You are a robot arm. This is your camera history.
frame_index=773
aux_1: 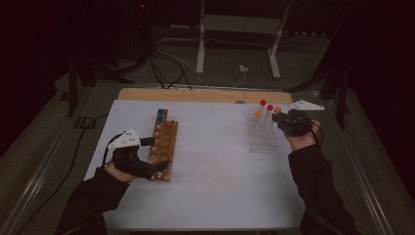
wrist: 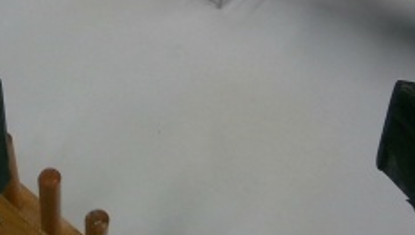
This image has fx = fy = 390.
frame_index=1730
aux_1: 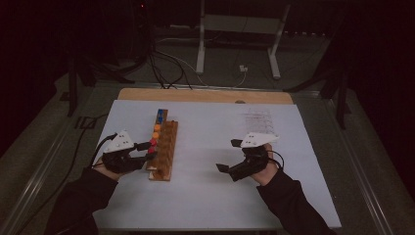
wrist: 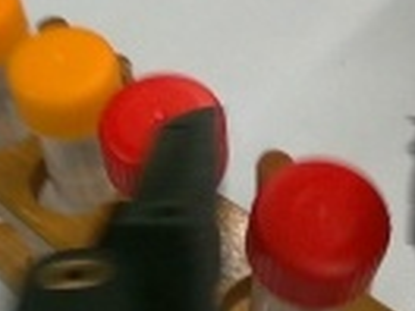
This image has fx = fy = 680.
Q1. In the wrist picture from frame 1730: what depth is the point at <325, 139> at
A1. 0.276 metres.

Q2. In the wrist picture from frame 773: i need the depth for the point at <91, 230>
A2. 0.156 metres.

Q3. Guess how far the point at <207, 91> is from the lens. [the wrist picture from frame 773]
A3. 0.328 metres.

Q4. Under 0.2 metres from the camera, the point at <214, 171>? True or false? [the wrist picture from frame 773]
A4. False.

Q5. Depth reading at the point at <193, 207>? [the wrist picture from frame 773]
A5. 0.256 metres.

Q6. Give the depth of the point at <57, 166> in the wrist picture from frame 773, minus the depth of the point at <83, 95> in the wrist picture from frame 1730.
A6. 0.119 metres.

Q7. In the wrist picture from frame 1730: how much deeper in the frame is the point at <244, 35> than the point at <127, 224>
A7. 0.243 metres.

